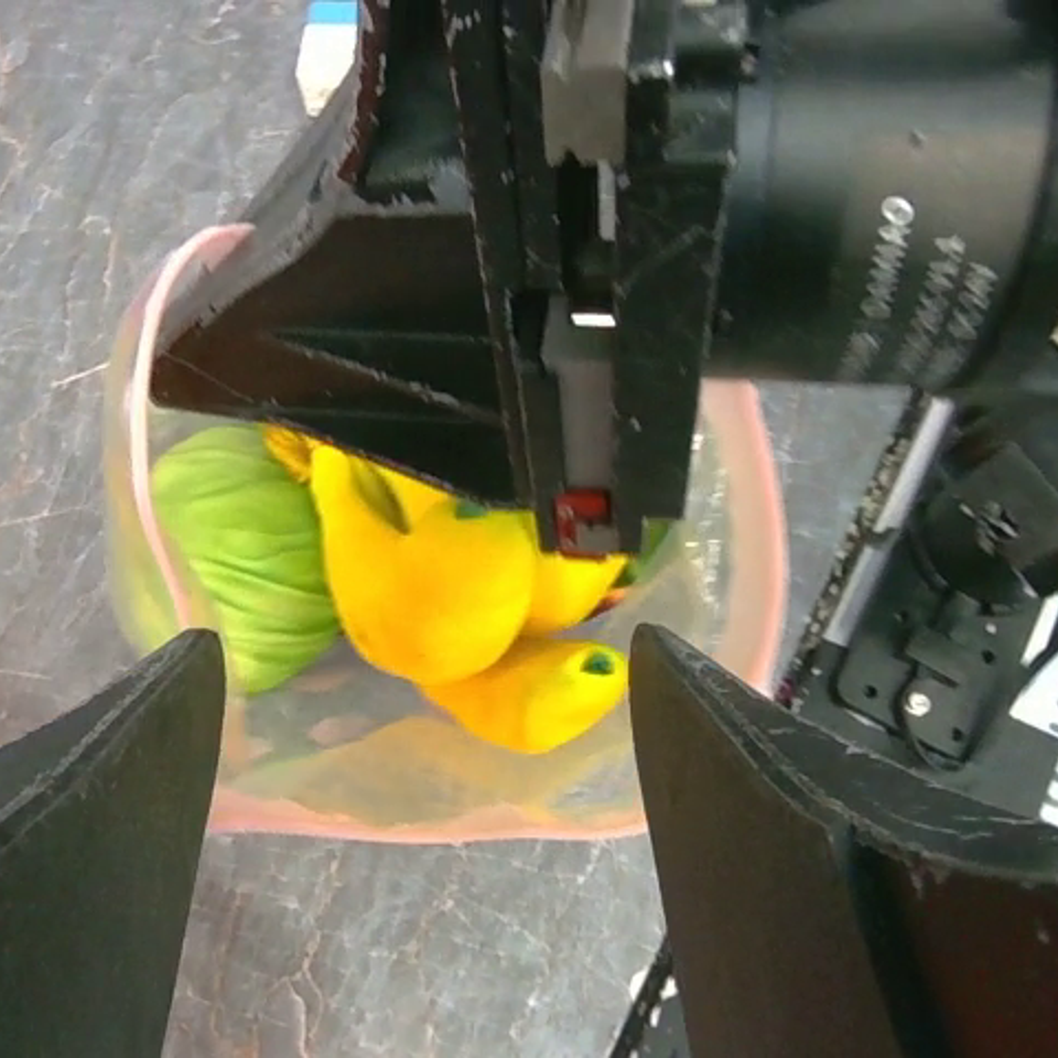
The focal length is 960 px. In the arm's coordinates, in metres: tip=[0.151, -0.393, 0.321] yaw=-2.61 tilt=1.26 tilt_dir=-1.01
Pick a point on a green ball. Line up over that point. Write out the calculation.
Green ball: pixel (250, 538)
Where the gripper would land: (487, 816)
Error right in the picture ≈ -0.078 m
Error up in the picture ≈ 0.086 m
Picture right, in the arm's axes = (cos(yaw), sin(yaw)) = (cos(-2.61), sin(-2.61)) = (-0.862, -0.507)
Picture up, in the arm's axes = (-sin(yaw), cos(yaw)) = (0.507, -0.862)
Move = error right × picture right + error up × picture up = -0.078 × (-0.862, -0.507) + 0.086 × (0.507, -0.862) = (0.111, -0.035) m
Goal = tip + move = (0.151, -0.393) + (0.111, -0.035) = (0.262, -0.428) m
Length of the move = √(0.111² + (-0.035)²) = 0.116 m
Lined up before the move (within 0.02 m)? 0.116 ≥ 0.02, so no
